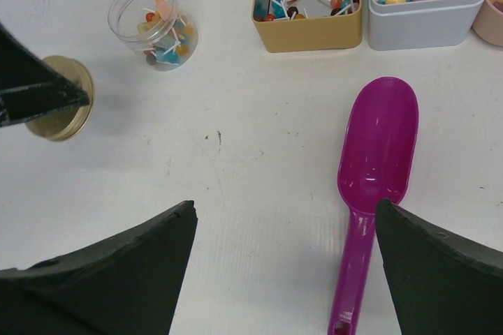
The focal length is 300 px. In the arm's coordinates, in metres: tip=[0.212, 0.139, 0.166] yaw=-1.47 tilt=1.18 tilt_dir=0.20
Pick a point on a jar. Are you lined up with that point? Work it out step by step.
Jar: at (152, 26)
Spot straight below the gripper: (324, 231)
Error right in the image ≈ -0.186 m
Error up in the image ≈ 0.236 m
Image right, in the arm's axes = (cos(yaw), sin(yaw)) = (cos(-1.47), sin(-1.47)) = (0.101, -0.995)
Image up, in the arm's axes = (-sin(yaw), cos(yaw)) = (0.995, 0.101)
Move = error right × image right + error up × image up = -0.186 × (0.101, -0.995) + 0.236 × (0.995, 0.101) = (0.216, 0.209) m
New position = tip + move = (0.212, 0.139) + (0.216, 0.209) = (0.428, 0.348) m
Length of the move = √(0.216² + 0.209²) = 0.301 m
Lined up (within 0.02 m)? 0.301 ≥ 0.02, so no
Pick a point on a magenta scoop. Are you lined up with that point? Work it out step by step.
Magenta scoop: at (380, 137)
Spot straight below the gripper: (324, 231)
Error right in the image ≈ 0.057 m
Error up in the image ≈ 0.077 m
Image right, in the arm's axes = (cos(yaw), sin(yaw)) = (cos(-1.47), sin(-1.47)) = (0.101, -0.995)
Image up, in the arm's axes = (-sin(yaw), cos(yaw)) = (0.995, 0.101)
Move = error right × image right + error up × image up = 0.057 × (0.101, -0.995) + 0.077 × (0.995, 0.101) = (0.082, -0.049) m
New position = tip + move = (0.212, 0.139) + (0.082, -0.049) = (0.294, 0.090) m
Length of the move = √(0.082² + (-0.049)²) = 0.096 m
Lined up (within 0.02 m)? 0.096 ≥ 0.02, so no
